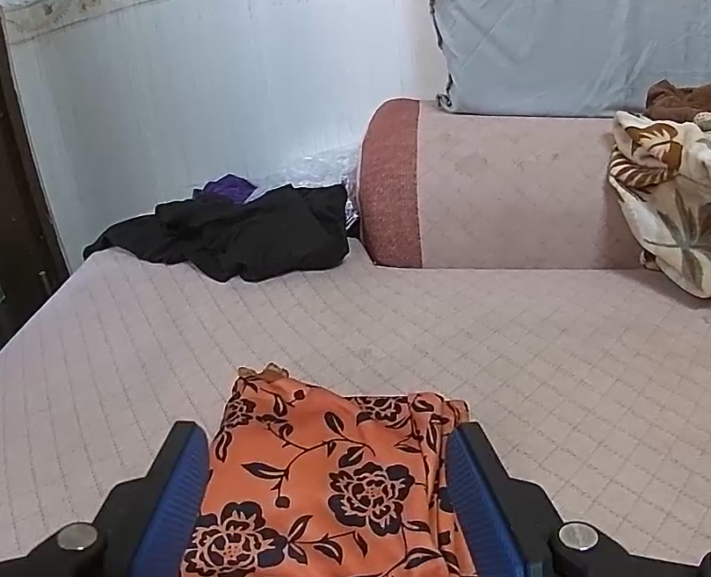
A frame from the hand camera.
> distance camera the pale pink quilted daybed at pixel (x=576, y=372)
23.2 inches
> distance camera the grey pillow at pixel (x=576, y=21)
32.0 inches
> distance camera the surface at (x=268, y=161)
45.8 inches
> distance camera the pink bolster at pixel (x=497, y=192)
32.4 inches
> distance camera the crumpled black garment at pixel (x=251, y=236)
32.2 inches
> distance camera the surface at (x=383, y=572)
13.9 inches
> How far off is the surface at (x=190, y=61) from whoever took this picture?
42.0 inches
